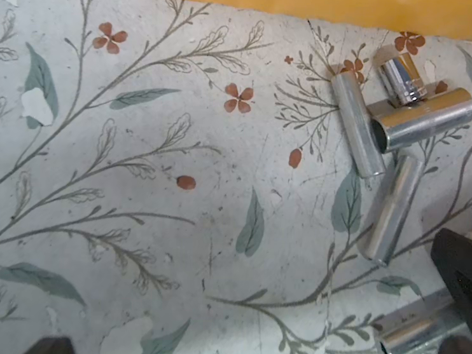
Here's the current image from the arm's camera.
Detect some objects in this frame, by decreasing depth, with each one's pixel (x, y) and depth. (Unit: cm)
1. silver metal socket: [403, 83], 19.6 cm
2. silver metal socket: [369, 162], 18.8 cm
3. silver metal socket: [380, 246], 18.2 cm

